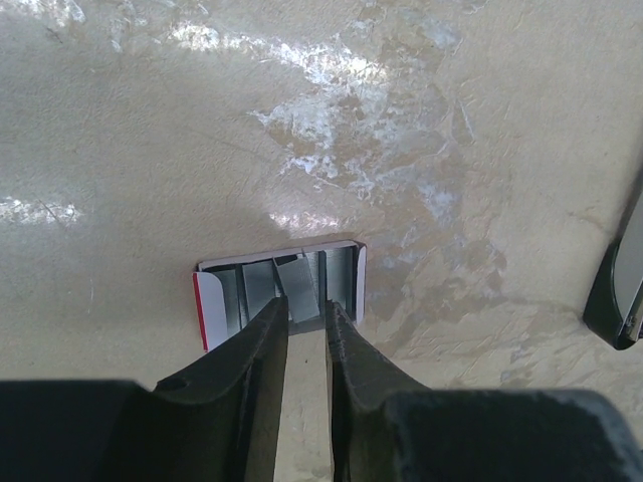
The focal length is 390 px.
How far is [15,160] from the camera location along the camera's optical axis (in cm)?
12.5

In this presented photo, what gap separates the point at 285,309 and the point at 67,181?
0.087 meters

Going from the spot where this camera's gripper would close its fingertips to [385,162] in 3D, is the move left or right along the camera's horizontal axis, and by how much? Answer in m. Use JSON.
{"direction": "right", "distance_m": 0.033}

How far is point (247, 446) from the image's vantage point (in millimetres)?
64

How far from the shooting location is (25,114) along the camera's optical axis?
0.122 m

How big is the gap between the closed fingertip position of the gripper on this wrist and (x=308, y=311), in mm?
28

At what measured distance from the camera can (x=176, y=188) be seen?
0.478 ft

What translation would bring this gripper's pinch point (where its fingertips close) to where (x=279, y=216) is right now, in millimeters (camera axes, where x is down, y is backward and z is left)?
(-36, -16, 12)

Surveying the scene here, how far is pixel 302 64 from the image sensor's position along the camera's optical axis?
146mm

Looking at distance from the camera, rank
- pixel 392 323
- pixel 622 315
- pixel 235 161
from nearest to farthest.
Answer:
pixel 235 161 < pixel 392 323 < pixel 622 315

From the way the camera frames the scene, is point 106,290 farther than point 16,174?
Yes

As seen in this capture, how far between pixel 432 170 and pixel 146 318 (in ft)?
0.463

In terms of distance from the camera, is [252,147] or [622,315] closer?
[252,147]

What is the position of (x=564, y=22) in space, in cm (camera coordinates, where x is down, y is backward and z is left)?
(-10.3, -17.9, -10.9)

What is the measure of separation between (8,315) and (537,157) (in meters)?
0.243

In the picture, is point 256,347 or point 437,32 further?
point 437,32

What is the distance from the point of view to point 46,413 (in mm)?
31

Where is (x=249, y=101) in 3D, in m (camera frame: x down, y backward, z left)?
(-0.053, -0.144, 0.029)

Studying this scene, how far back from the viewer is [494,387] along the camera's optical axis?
259mm

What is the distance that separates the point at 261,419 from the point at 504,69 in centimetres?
17.8

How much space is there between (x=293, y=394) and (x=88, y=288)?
0.109 m

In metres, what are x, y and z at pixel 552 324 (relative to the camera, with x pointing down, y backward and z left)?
(0.053, -0.257, -0.148)

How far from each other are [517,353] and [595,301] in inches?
2.44

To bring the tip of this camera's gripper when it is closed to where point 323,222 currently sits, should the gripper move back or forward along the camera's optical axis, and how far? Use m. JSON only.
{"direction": "forward", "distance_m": 0.024}

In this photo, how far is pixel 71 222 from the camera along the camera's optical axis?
137mm

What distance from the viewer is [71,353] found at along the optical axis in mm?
154

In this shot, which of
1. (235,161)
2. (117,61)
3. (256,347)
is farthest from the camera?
(235,161)
